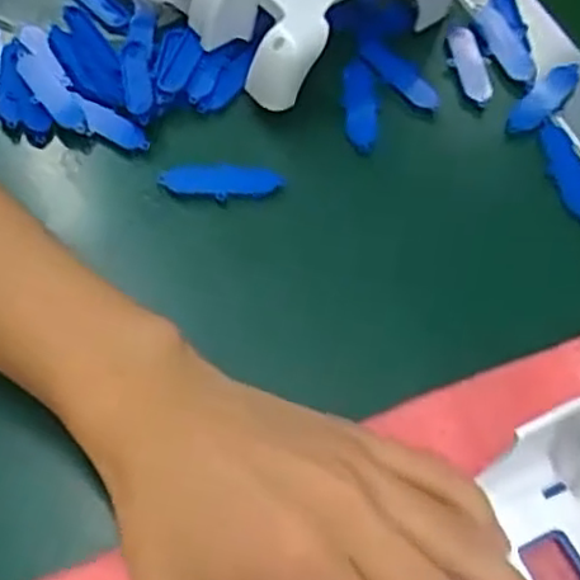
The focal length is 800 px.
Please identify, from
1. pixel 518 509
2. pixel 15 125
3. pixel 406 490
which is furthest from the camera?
pixel 15 125

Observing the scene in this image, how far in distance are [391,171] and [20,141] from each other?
0.19 meters

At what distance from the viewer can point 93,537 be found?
312 mm

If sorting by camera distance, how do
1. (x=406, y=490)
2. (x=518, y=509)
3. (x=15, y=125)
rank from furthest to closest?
(x=15, y=125), (x=518, y=509), (x=406, y=490)

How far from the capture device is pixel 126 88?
0.39 metres

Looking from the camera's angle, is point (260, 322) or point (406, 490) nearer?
point (406, 490)

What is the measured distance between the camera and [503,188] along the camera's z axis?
0.40m

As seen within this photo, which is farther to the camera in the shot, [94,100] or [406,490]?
[94,100]

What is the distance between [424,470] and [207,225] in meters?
0.16

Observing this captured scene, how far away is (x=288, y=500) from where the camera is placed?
0.25 metres

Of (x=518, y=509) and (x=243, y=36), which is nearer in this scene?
(x=518, y=509)

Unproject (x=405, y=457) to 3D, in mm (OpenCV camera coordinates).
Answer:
(39, 56, 285)

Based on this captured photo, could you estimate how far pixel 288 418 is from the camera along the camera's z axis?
0.925ft

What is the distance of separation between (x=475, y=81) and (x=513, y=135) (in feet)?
0.12

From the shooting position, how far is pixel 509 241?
1.277 feet

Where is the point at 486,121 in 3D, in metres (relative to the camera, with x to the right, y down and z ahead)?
(0.099, -0.086, 0.408)

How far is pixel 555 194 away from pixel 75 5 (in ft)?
0.89

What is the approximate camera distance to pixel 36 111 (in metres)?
0.38

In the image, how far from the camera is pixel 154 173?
38.0 cm

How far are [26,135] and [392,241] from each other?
189 mm

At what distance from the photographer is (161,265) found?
1.335 feet

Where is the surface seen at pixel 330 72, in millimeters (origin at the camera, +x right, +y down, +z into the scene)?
(20, -107, 388)

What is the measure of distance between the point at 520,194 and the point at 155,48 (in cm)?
20.0
